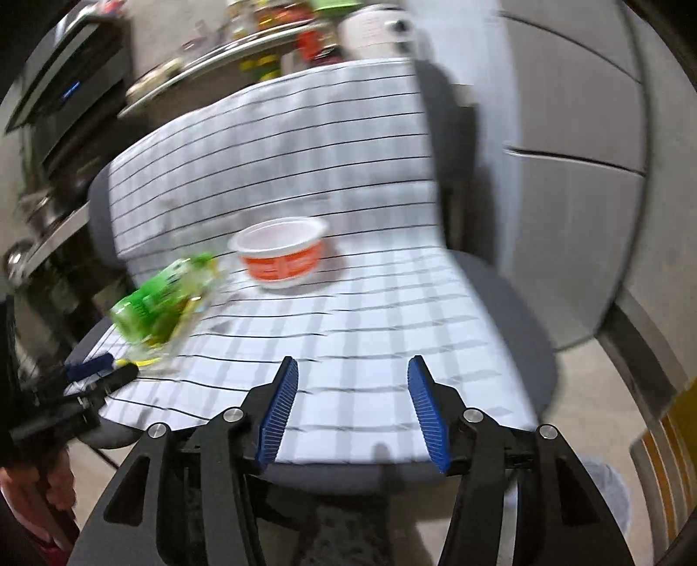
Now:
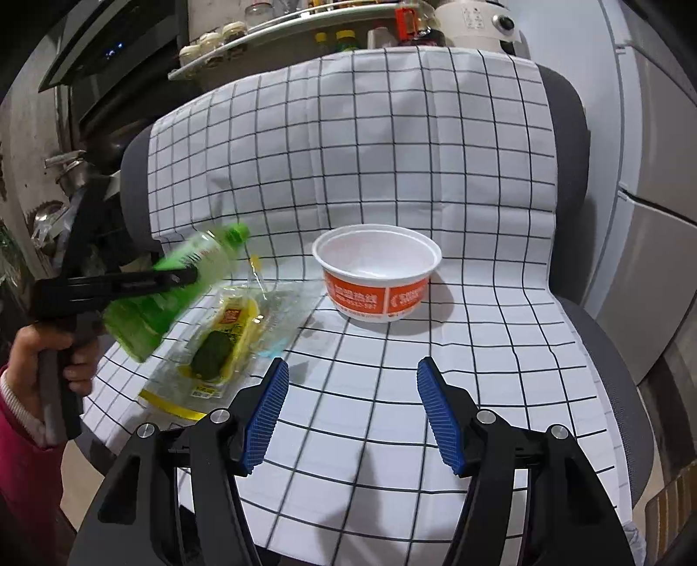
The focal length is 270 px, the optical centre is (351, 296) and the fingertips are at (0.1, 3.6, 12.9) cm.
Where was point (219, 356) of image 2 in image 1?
[171, 327]
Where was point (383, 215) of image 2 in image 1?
[288, 209]
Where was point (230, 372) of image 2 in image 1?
[175, 336]
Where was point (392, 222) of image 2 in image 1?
[296, 213]
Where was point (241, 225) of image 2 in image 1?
[186, 235]
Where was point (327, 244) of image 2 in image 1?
[245, 237]
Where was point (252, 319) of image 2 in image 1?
[192, 298]
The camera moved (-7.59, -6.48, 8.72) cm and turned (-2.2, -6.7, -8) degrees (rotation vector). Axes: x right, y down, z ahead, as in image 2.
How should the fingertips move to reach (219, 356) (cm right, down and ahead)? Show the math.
Same point in image 1: (171, 327)
Lens distortion: too large to triangulate
Estimated depth ≈ 24.6 cm
Right of the camera ≈ -13.4 cm
Down from the camera ≈ 6.2 cm
Offset = (right, down, depth) - fingertips = (-13.4, 6.2, 24.6) - (0.1, 3.6, 12.9) = (-13.5, 2.6, 11.7) cm
Between the fingers? no
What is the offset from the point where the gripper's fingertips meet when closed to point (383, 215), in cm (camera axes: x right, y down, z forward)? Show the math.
Same point in image 1: (288, 209)
Lens distortion: too large to triangulate
Estimated depth ≈ 35.2 cm
Right of the camera ≈ 4.4 cm
Down from the camera ≈ -11.0 cm
Offset = (right, down, depth) - fingertips = (4.4, -11.0, 35.2) - (0.1, 3.6, 12.9) = (4.3, -14.6, 22.3) cm
Between the fingers? no
